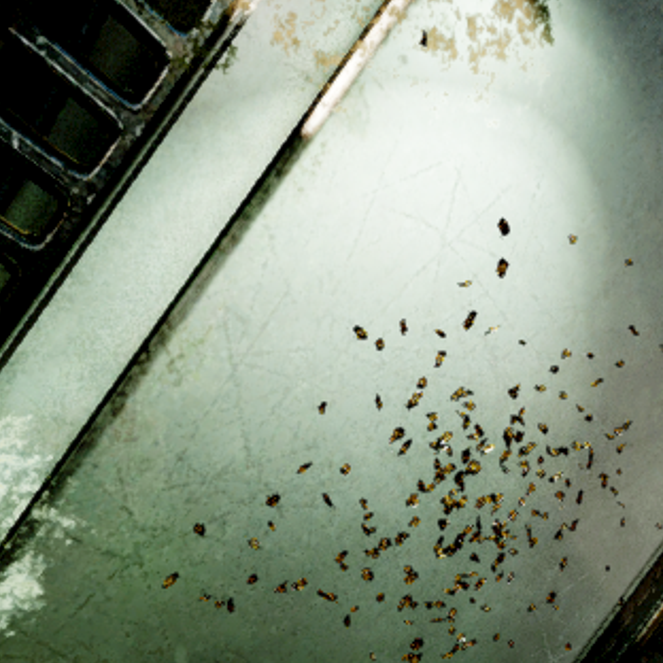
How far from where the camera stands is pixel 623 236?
5.09 ft

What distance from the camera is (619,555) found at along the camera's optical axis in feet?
6.15

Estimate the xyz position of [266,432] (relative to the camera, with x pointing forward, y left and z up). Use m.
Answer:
(1.24, 0.12, -0.19)

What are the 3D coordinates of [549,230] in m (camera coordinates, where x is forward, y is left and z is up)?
(1.45, -0.43, 0.20)

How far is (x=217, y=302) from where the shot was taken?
1132 millimetres

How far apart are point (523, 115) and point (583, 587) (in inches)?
48.7

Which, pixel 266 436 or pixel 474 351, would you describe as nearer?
pixel 266 436

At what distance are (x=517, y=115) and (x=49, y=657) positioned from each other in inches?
51.5

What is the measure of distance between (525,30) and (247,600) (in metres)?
1.19

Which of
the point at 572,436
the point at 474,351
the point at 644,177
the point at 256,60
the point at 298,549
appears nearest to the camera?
the point at 256,60

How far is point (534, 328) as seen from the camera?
1498 mm

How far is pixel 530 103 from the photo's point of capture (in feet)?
4.40

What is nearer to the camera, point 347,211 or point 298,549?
point 347,211

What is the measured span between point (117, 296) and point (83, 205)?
0.46ft

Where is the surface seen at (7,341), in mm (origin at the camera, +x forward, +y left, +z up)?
(984, 489, -16)

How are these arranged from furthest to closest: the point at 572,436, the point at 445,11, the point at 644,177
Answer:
the point at 572,436, the point at 644,177, the point at 445,11

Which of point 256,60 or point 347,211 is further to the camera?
point 347,211

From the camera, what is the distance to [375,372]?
52.2 inches

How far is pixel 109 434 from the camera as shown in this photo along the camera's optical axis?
1.09m

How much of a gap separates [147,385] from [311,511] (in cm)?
44

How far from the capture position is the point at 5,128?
919mm

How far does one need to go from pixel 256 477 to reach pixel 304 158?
0.58m

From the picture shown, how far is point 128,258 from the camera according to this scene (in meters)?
1.01
